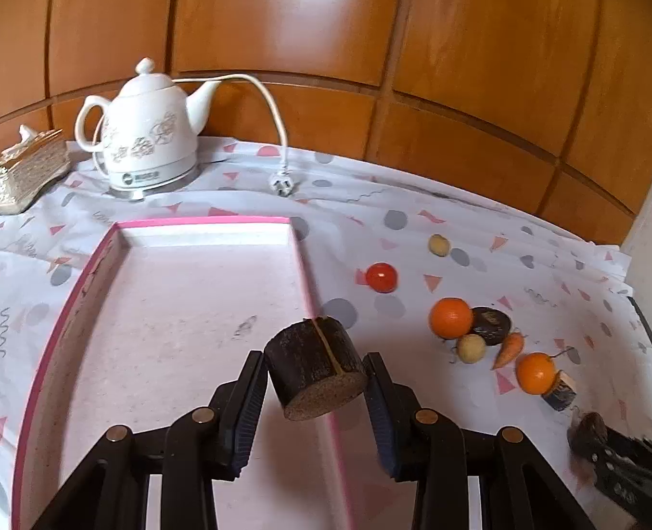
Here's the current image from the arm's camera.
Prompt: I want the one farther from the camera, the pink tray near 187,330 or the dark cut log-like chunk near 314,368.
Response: the pink tray

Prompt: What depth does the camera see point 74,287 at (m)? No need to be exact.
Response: 0.17 m

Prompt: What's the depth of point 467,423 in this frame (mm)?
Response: 175 mm

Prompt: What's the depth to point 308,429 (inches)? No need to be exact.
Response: 6 in

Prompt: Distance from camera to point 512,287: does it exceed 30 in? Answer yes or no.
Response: no

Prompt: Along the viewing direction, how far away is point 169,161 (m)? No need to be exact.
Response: 0.34 m

